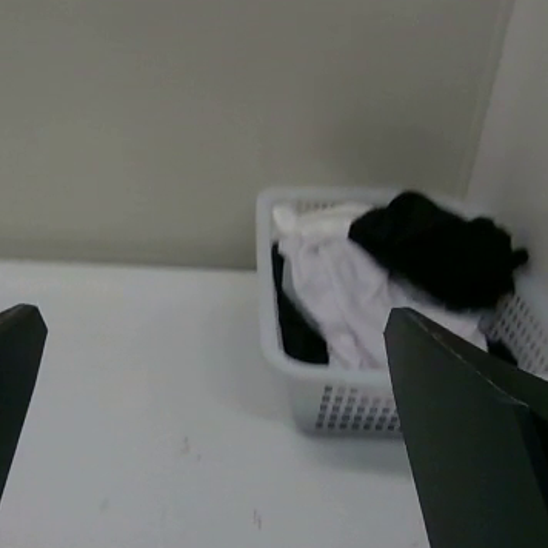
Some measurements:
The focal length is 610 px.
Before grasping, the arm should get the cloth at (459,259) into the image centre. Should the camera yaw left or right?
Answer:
right
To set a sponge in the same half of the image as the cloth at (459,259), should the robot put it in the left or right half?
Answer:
right
